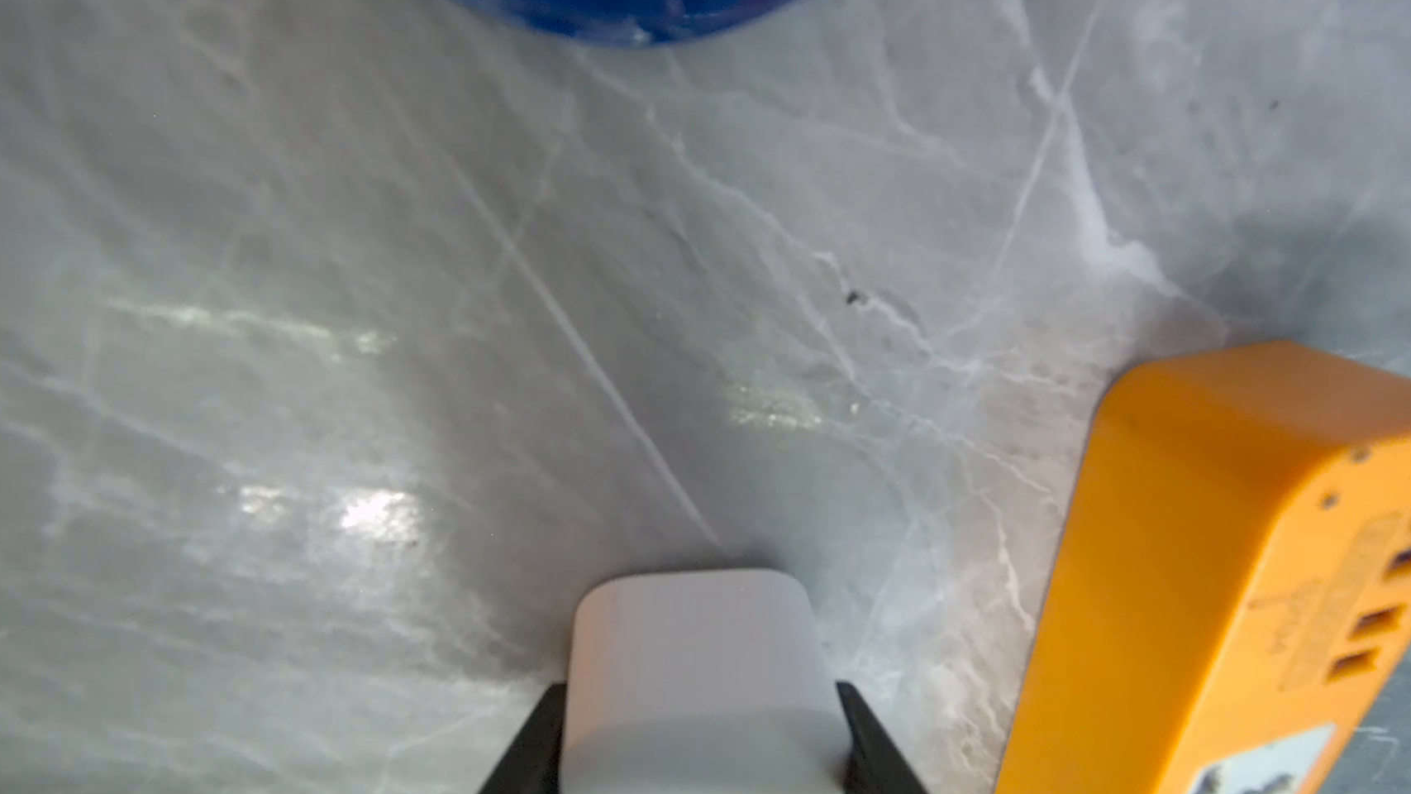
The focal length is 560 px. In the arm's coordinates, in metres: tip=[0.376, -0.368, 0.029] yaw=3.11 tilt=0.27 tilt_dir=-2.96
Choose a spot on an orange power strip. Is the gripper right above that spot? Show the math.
Orange power strip: pixel (1293, 484)
Spot straight below the gripper: (705, 713)
Error right in the picture ≈ 0.080 m
Error up in the picture ≈ 0.043 m
Picture right, in the arm's axes = (cos(yaw), sin(yaw)) = (cos(3.11), sin(3.11)) = (-1.000, 0.032)
Picture up, in the arm's axes = (-sin(yaw), cos(yaw)) = (-0.032, -1.000)
Move = error right × picture right + error up × picture up = 0.080 × (-1.000, 0.032) + 0.043 × (-0.032, -1.000) = (-0.081, -0.040) m
Target = tip + move = (0.376, -0.368) + (-0.081, -0.040) = (0.295, -0.408) m
Length of the move = √((-0.081)² + (-0.040)²) = 0.090 m
Lined up (within 0.02 m)? 0.090 ≥ 0.02, so no
